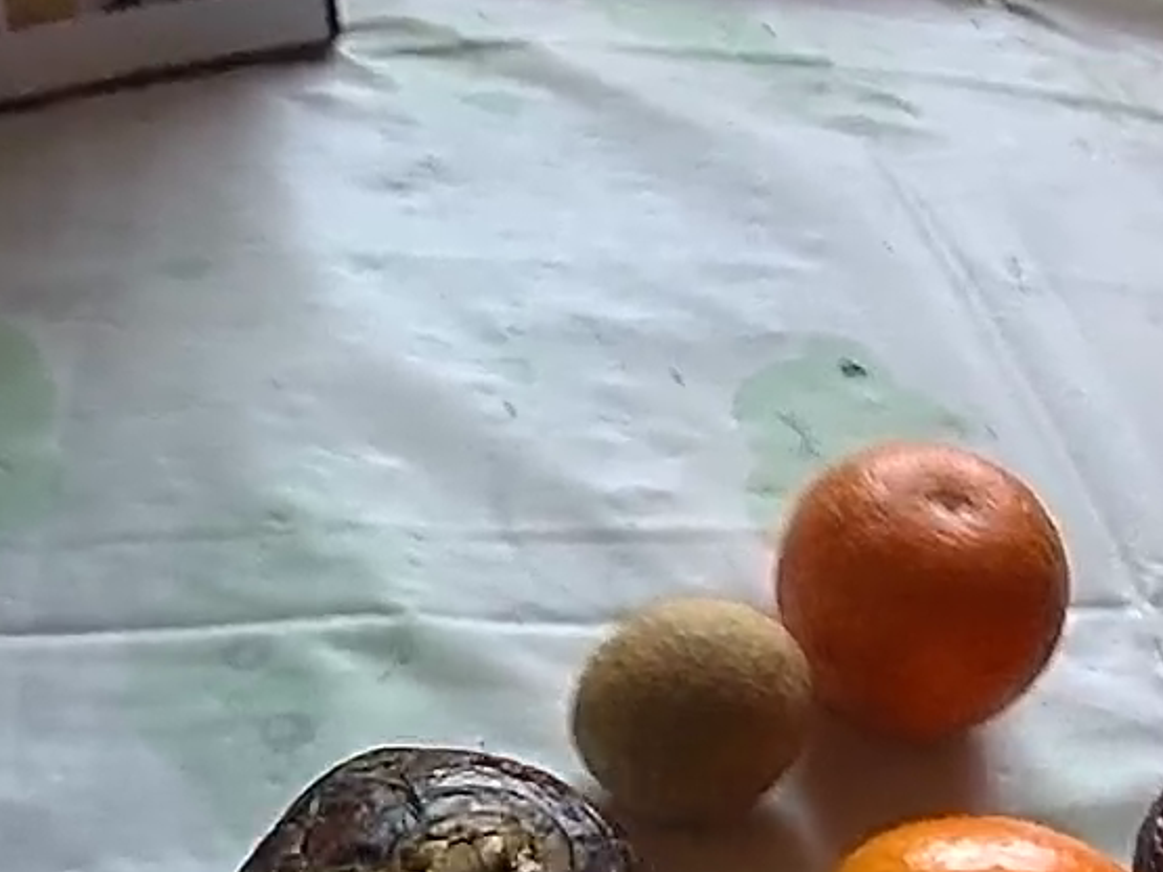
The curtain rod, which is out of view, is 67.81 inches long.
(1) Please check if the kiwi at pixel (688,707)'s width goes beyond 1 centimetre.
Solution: Yes
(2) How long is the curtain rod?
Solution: 67.81 inches
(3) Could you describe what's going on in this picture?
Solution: Some round items, including orange citrus fruits and a fuzzy brown fruit, are gathered toward the lower right of a pale, wrinkled covering with light green patches. A dark, mottled, shiny object pokes in at the bottom edge, and the corner of a box-like item shows at the top left.
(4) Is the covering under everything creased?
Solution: Yes, it has visible folds and wrinkles.
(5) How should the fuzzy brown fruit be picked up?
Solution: Grip it gently around its sides, since it may bruise if squeezed hard.
